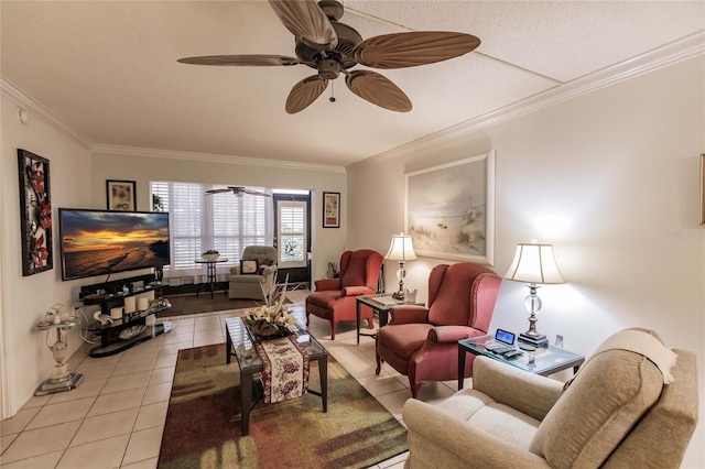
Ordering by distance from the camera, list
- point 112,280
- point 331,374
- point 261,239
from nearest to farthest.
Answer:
point 331,374
point 112,280
point 261,239

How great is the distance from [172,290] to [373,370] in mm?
5050

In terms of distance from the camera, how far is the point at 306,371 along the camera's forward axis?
2.24m

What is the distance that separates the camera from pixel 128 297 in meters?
3.70

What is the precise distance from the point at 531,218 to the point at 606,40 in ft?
4.35

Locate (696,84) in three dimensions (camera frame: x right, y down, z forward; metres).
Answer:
(1.99, -0.87, 1.79)

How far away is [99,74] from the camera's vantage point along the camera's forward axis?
86.4 inches

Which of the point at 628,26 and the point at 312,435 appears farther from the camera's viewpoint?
the point at 312,435

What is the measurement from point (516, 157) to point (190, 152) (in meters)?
4.30

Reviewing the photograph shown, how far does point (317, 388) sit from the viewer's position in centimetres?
269

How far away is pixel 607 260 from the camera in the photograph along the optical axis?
7.13ft

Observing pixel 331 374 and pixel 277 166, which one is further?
pixel 277 166

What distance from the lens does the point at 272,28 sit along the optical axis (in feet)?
5.49

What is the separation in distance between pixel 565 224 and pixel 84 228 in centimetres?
468

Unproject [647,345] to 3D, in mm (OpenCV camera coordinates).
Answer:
(957, 360, 1005)

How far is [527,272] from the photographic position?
2.30 m

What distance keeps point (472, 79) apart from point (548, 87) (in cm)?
64

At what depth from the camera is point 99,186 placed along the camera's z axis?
4215 mm

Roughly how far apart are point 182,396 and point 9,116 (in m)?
2.59

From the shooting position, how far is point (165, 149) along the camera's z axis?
4406 mm

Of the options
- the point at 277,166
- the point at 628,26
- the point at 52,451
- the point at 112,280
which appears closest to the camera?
the point at 628,26

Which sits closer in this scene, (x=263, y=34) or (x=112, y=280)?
(x=263, y=34)

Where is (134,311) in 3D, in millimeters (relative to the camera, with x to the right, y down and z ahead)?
(-2664, 937, 3789)
